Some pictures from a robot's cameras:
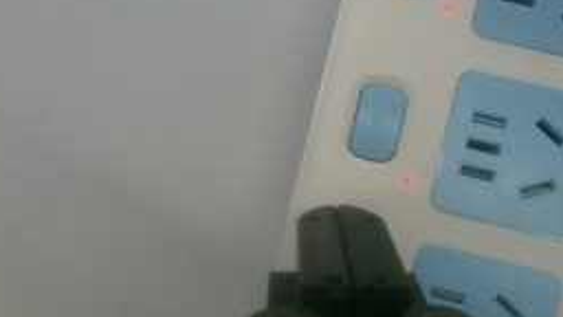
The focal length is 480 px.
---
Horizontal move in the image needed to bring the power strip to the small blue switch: left.
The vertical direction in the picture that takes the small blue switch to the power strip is up.
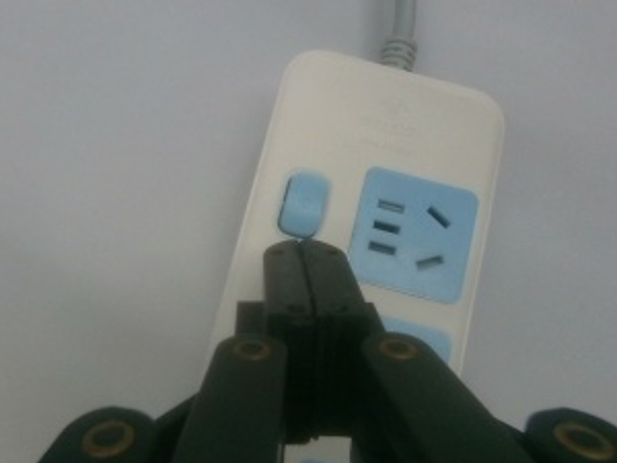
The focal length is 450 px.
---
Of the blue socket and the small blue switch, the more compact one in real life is the small blue switch.
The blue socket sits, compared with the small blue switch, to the right in the photo.
